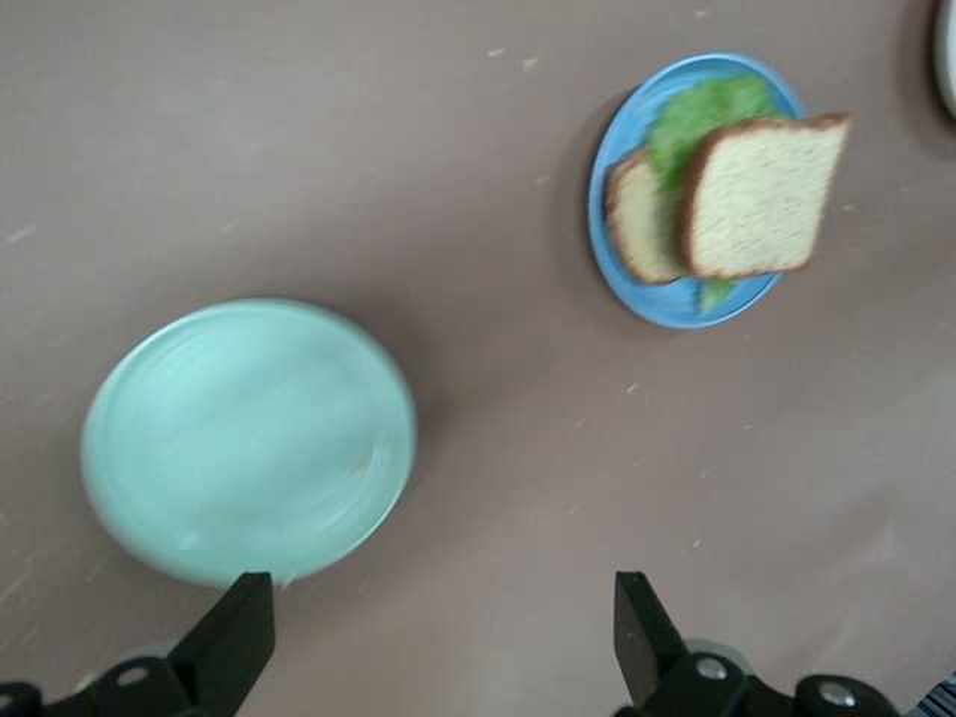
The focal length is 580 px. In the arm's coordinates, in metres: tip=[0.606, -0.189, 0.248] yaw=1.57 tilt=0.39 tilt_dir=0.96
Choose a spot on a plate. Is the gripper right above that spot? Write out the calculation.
Plate: at (250, 433)
Where the gripper would land: (348, 353)
Offset right in the image ≈ -0.070 m
Offset up in the image ≈ -0.053 m
Image right, in the arm's axes = (cos(yaw), sin(yaw)) = (cos(1.57), sin(1.57)) = (0.001, 1.000)
Image up, in the arm's axes = (-sin(yaw), cos(yaw)) = (-1.000, 0.001)
Move = offset right × image right + offset up × image up = -0.070 × (0.001, 1.000) + (-0.053) × (-1.000, 0.001) = (0.053, -0.070) m
New position = tip + move = (0.606, -0.189) + (0.053, -0.070) = (0.659, -0.259) m
Length of the move = √(0.053² + (-0.070)²) = 0.088 m
Lined up (within 0.02 m)? 0.088 ≥ 0.02, so no
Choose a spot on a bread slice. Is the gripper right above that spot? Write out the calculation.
Bread slice: at (758, 178)
Where the gripper would land: (348, 353)
Offset right in the image ≈ 0.304 m
Offset up in the image ≈ 0.107 m
Image right, in the arm's axes = (cos(yaw), sin(yaw)) = (cos(1.57), sin(1.57)) = (0.001, 1.000)
Image up, in the arm's axes = (-sin(yaw), cos(yaw)) = (-1.000, 0.001)
Move = offset right × image right + offset up × image up = 0.304 × (0.001, 1.000) + 0.107 × (-1.000, 0.001) = (-0.107, 0.304) m
New position = tip + move = (0.606, -0.189) + (-0.107, 0.304) = (0.499, 0.115) m
Length of the move = √((-0.107)² + 0.304²) = 0.322 m
Lined up (within 0.02 m)? 0.322 ≥ 0.02, so no
